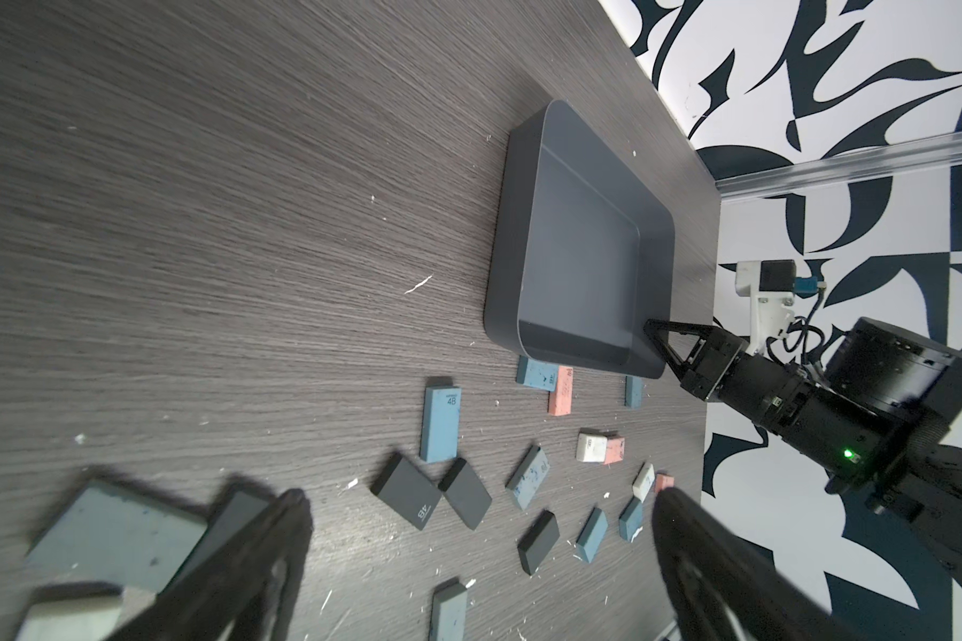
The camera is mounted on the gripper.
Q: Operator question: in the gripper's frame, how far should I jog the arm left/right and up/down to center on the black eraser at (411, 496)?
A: Aligning the claw with the black eraser at (411, 496) in the end effector's frame takes 3.8 cm to the left and 10.8 cm down.
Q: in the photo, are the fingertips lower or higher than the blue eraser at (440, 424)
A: In the photo, the fingertips appear lower than the blue eraser at (440, 424).
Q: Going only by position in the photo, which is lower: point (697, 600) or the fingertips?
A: In the photo, point (697, 600) appears lower than the fingertips.
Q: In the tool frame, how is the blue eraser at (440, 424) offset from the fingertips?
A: The hand-frame displacement from the fingertips to the blue eraser at (440, 424) is 2.2 cm to the left, 8.1 cm down and 11.4 cm forward.
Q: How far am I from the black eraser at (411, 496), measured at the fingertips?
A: The black eraser at (411, 496) is located 14.2 cm from the end effector's fingertips.
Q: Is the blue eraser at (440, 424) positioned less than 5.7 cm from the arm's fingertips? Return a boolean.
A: False
